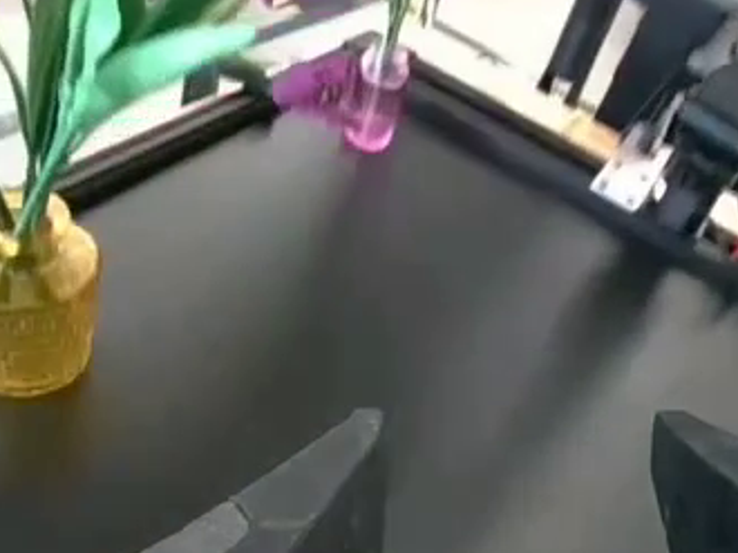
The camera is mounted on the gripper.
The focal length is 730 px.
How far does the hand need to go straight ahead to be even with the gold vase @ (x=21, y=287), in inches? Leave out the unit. 9
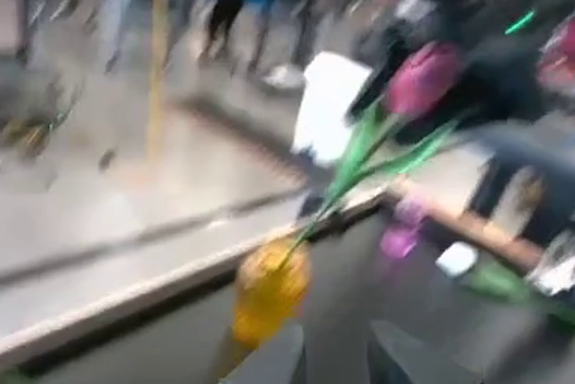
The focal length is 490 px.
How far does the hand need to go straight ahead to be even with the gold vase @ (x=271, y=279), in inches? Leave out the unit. 13
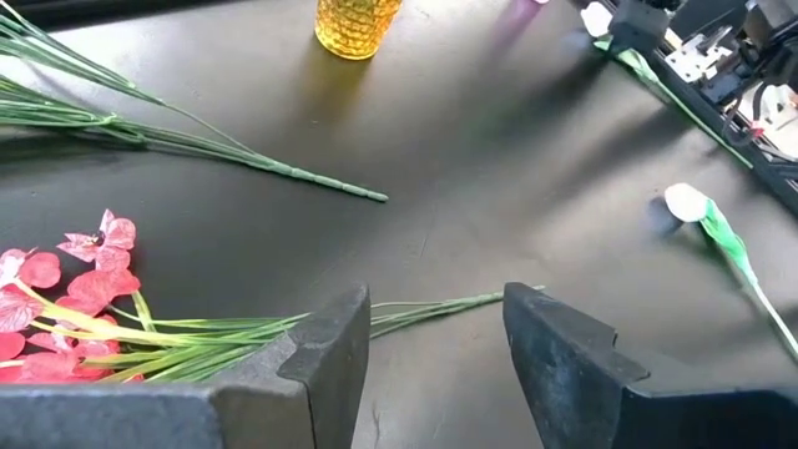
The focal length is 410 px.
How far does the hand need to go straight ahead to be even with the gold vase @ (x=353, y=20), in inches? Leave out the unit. 11
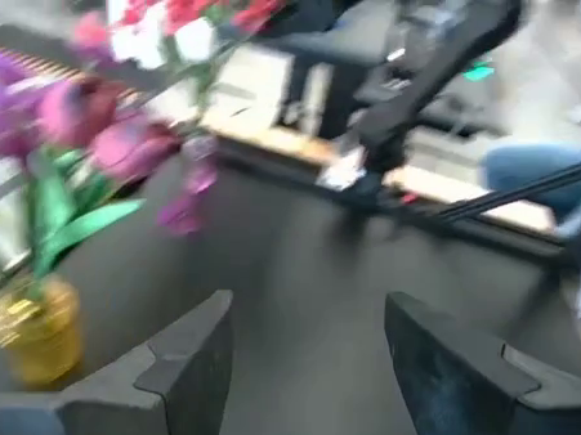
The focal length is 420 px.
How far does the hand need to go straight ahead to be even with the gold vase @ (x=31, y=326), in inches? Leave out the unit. 9
